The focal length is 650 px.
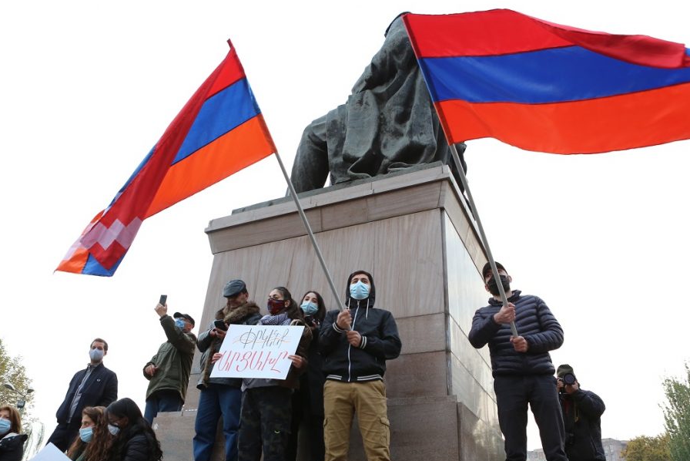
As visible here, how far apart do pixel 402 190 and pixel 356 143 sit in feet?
5.00

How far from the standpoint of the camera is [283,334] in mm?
5329

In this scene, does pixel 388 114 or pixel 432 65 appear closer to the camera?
pixel 432 65

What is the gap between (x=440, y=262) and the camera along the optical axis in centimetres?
618

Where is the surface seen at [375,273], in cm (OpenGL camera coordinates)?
(30, -43, -648)

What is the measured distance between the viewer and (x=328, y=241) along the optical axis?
278 inches

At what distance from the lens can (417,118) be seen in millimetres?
7945

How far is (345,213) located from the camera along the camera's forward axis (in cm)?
711

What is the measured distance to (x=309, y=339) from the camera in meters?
5.33

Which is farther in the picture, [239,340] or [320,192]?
[320,192]

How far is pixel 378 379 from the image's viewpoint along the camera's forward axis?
490 cm

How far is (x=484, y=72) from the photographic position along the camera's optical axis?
16.9 feet

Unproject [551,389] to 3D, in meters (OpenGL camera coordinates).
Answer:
(1.58, -1.21, -4.93)

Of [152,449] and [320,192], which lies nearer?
[152,449]

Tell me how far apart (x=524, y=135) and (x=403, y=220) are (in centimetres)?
202

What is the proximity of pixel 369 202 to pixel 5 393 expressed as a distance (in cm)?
3210

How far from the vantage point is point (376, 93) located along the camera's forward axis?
860 cm

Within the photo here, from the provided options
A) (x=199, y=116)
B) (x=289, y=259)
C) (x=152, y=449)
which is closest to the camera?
(x=152, y=449)

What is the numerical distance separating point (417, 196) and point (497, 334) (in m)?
1.93

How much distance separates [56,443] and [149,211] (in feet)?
9.73

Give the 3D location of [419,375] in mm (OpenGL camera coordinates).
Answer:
(650, -1268, -5661)

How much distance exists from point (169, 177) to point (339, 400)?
8.53 ft

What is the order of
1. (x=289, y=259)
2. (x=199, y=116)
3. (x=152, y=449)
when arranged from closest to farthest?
(x=152, y=449)
(x=199, y=116)
(x=289, y=259)
